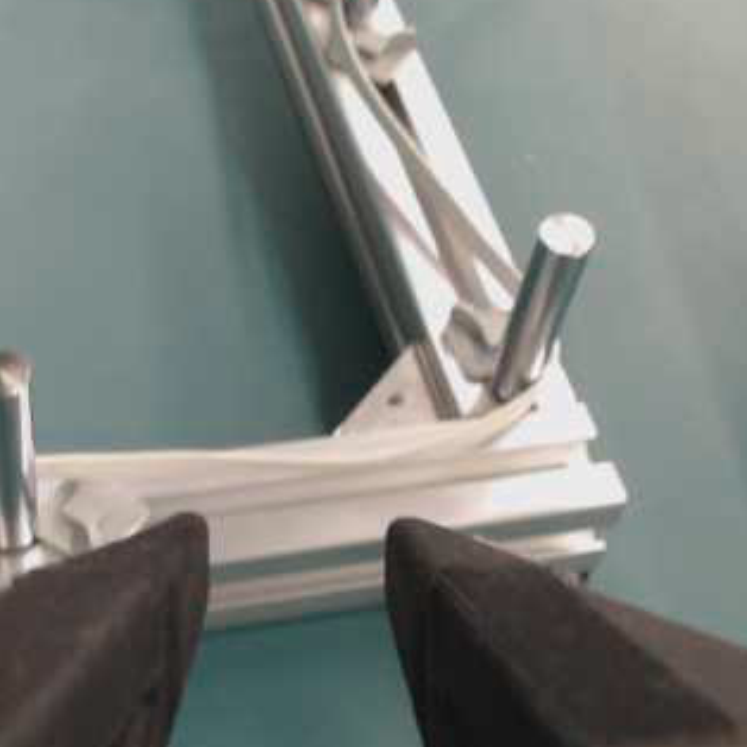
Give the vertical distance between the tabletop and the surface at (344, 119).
It's 0.023 metres up.
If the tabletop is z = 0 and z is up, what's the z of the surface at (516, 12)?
It's 0.000 metres up.
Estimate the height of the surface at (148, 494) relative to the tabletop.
Its height is 0.028 metres.
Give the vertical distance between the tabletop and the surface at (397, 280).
It's 0.021 metres up.
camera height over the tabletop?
It's 0.295 metres up.
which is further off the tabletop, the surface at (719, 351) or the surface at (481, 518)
It's the surface at (481, 518).
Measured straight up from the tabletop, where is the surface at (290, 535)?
Its height is 0.024 metres.
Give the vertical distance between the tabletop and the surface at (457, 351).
It's 0.028 metres up.
